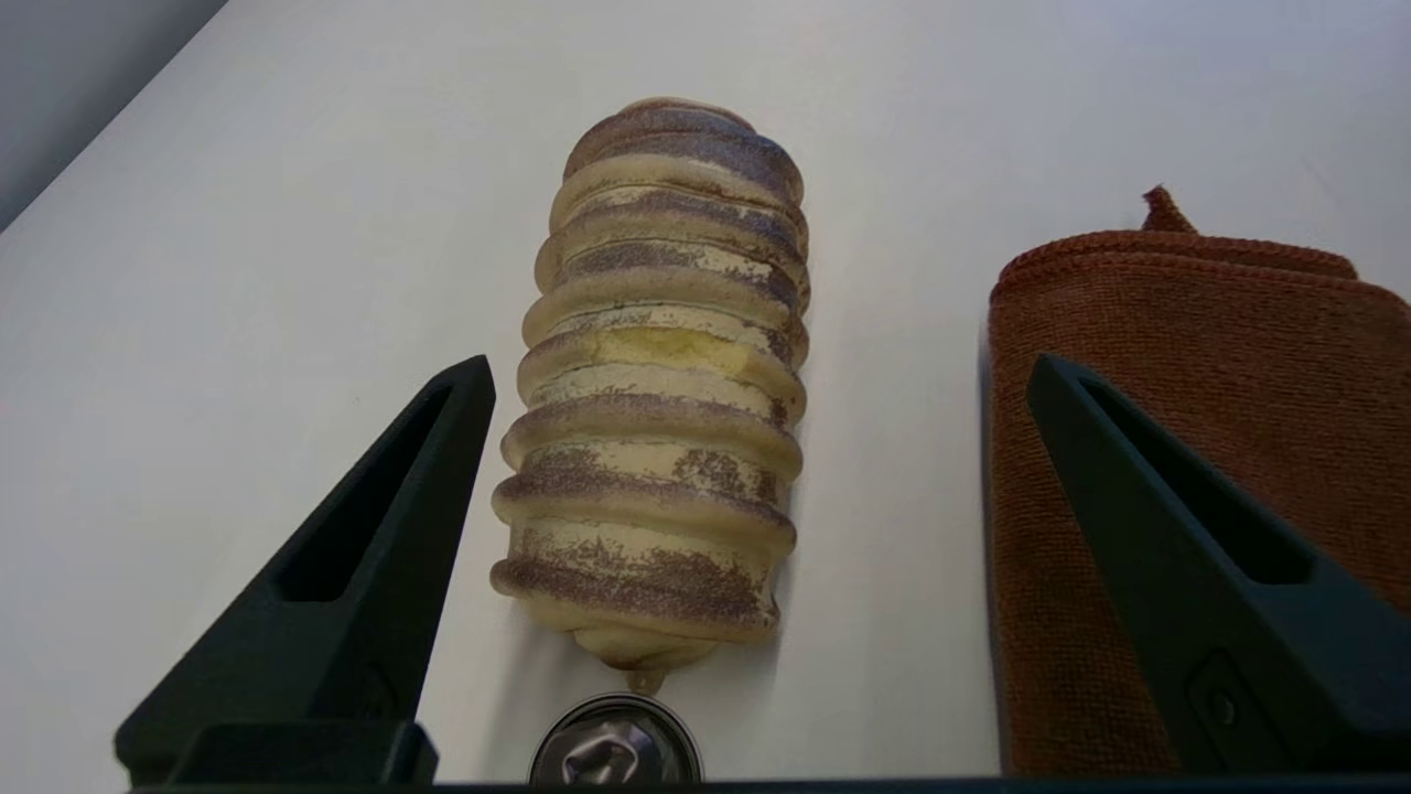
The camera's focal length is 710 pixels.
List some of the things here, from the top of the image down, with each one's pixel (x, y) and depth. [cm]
brown folded cloth: [1288, 372]; 14.9 cm
beige ribbed rubber object: [655, 457]; 14.2 cm
round metal cap: [621, 738]; 12.9 cm

